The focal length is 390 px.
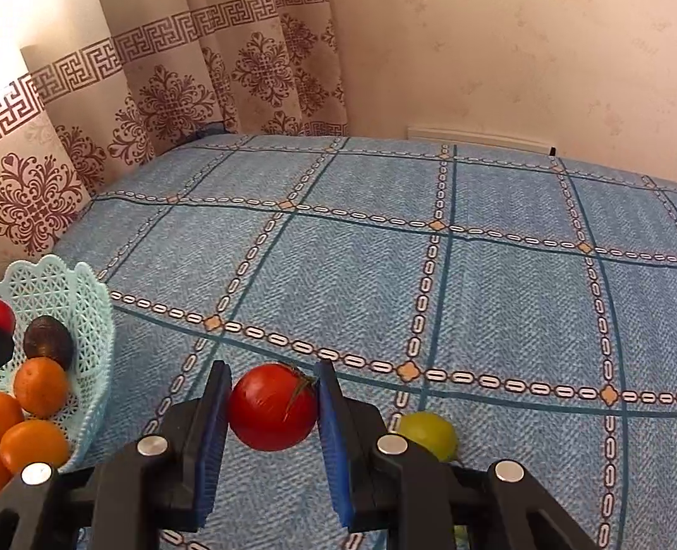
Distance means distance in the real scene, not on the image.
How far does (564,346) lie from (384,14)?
92.8 centimetres

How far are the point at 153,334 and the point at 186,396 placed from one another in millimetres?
62

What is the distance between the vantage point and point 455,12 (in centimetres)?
76.3

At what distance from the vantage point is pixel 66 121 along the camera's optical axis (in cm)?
39.1

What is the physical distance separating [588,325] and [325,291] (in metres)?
0.181

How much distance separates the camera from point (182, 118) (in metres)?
0.534

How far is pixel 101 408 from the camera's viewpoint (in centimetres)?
15.5

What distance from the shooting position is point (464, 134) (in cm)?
97.1

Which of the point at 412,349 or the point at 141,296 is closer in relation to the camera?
the point at 412,349

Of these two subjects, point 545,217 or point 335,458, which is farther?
point 545,217

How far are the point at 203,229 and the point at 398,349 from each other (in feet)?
0.641

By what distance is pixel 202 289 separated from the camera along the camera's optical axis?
0.887 feet

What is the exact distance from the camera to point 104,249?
317 millimetres

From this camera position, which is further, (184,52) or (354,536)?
(184,52)

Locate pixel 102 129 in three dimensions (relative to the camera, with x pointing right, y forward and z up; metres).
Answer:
(-0.295, 0.407, 0.190)

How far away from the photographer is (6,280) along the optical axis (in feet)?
0.742

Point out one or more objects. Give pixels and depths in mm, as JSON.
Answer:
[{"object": "bedspread", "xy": [529, 311], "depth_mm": 232}, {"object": "green fruit", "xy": [428, 434], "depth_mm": 165}, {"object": "bed", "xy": [497, 298], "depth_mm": 242}]

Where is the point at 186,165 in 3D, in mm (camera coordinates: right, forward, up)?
(-177, 423, 130)
